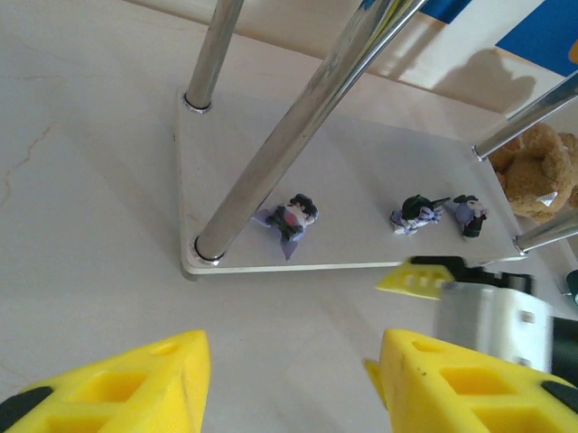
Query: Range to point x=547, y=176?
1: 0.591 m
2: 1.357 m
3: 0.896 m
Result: 1: 0.591 m
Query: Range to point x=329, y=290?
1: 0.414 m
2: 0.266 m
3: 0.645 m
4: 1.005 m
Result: 1: 0.414 m
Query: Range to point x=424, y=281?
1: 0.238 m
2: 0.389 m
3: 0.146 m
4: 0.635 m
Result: 1: 0.238 m
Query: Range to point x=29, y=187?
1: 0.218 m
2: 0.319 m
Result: 2: 0.319 m
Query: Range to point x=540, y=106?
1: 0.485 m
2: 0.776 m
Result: 1: 0.485 m
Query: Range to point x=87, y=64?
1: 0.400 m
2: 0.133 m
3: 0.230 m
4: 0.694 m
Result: 1: 0.400 m
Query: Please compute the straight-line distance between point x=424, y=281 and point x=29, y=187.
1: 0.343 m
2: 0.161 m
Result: 1: 0.343 m
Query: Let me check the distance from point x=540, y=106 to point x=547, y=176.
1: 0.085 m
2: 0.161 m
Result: 2: 0.161 m
